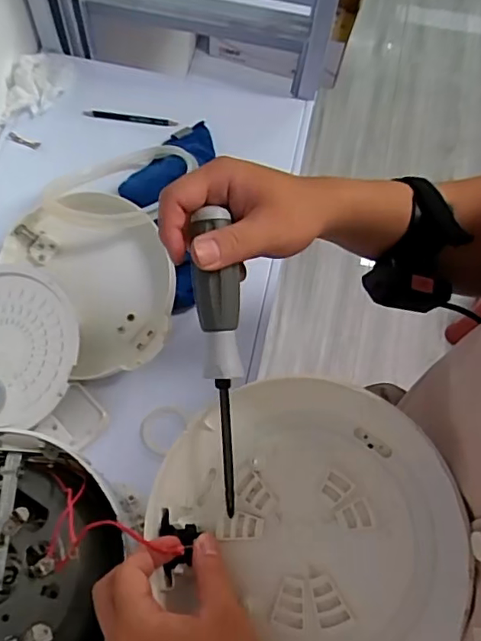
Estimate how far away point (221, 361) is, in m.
0.359
